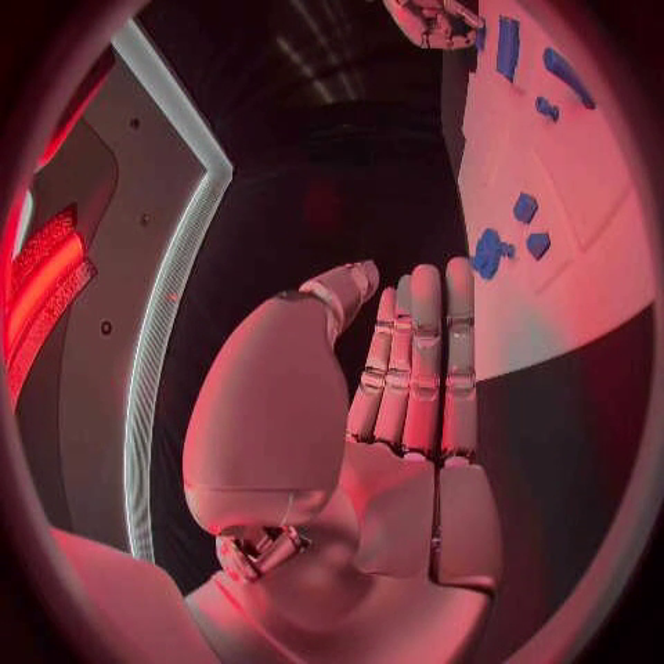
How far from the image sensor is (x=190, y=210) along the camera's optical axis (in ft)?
4.057

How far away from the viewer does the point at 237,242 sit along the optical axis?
42.90 inches

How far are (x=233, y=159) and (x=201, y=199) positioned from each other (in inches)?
21.94

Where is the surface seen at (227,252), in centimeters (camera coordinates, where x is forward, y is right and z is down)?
(110.8, -71.8, -42.6)

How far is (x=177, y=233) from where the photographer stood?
1.167m

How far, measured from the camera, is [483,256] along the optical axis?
208 millimetres

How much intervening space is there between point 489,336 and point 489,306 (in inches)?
1.42

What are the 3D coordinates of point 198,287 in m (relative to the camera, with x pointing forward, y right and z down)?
(1.154, -0.995, -0.260)

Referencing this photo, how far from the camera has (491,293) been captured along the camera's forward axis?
0.210 m

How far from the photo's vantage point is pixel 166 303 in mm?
1118

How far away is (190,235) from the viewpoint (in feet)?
4.111

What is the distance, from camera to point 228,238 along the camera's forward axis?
3.768 feet

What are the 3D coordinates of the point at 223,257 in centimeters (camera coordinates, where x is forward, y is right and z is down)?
(111.0, -75.0, -39.9)

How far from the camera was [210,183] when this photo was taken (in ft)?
4.451

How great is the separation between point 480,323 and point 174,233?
1.919m
